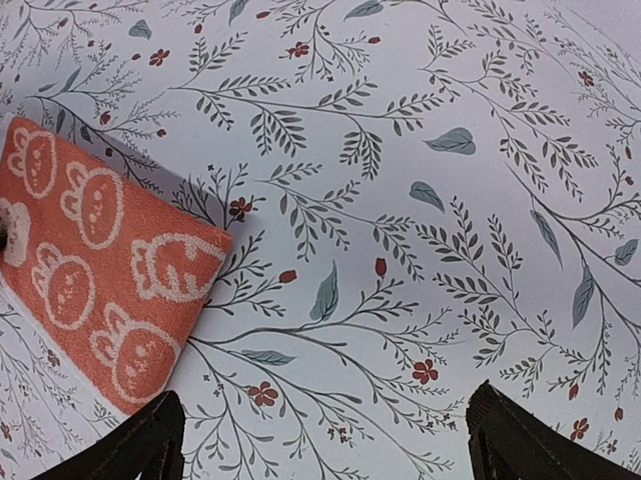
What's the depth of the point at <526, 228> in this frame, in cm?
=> 17.9
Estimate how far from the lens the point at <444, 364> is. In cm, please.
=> 17.1
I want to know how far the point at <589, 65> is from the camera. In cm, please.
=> 19.2
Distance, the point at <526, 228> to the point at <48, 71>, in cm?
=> 41.1
